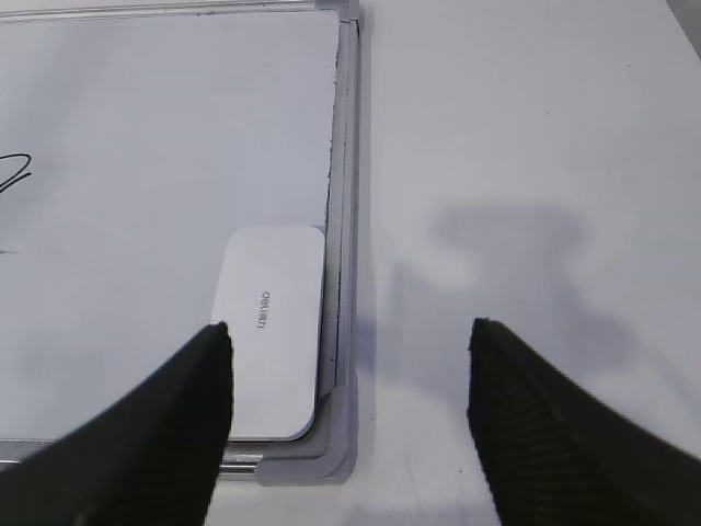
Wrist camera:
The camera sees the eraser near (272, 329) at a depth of 30.1 centimetres.
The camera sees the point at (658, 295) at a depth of 34.8 centimetres.
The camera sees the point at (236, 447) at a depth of 29.1 centimetres.
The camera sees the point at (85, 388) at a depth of 32.3 centimetres.
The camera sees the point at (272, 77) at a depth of 47.9 centimetres.
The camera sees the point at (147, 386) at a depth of 9.0 centimetres.
